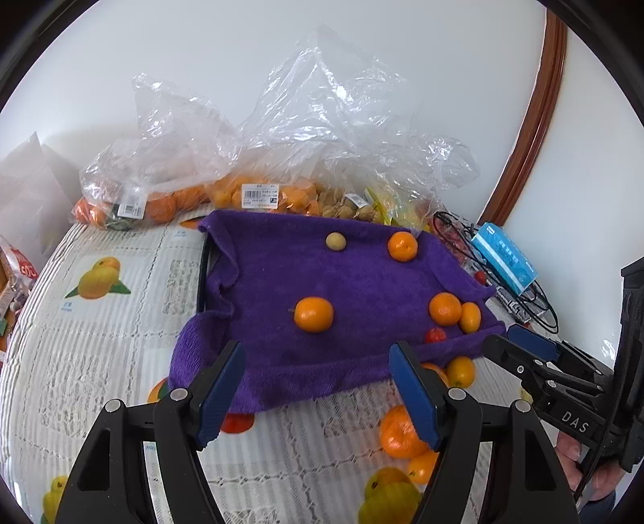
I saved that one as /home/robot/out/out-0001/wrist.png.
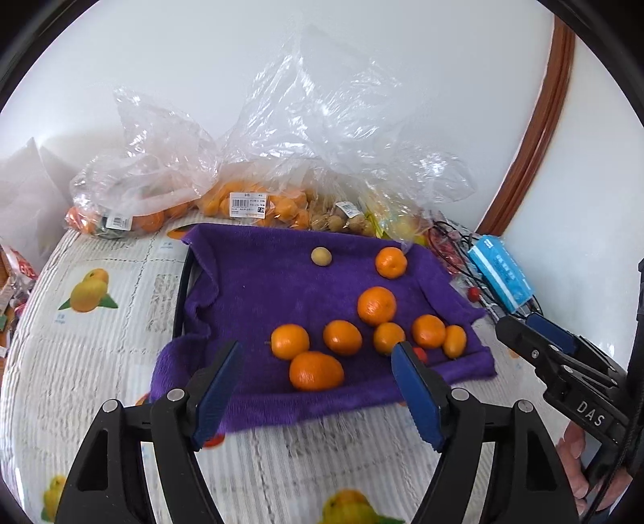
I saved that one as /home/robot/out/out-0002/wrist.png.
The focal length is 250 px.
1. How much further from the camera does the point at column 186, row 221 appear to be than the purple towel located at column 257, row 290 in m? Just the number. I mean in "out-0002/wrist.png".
0.055
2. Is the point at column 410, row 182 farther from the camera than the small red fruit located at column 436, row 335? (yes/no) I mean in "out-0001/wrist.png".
yes
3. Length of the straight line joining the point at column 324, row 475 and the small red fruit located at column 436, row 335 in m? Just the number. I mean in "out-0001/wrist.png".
0.169
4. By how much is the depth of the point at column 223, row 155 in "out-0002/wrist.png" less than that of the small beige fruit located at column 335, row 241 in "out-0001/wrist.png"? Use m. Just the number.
0.103
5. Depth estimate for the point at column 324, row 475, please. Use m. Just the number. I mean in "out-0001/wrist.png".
0.133
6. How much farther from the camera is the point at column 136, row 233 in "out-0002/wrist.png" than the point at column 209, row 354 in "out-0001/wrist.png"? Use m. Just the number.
0.117
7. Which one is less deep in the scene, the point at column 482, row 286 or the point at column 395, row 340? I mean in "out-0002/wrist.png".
point at column 395, row 340
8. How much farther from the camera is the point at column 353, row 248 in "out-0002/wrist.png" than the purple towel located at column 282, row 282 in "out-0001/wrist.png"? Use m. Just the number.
0.083
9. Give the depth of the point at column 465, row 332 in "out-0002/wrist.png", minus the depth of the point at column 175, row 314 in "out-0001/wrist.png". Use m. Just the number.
0.074
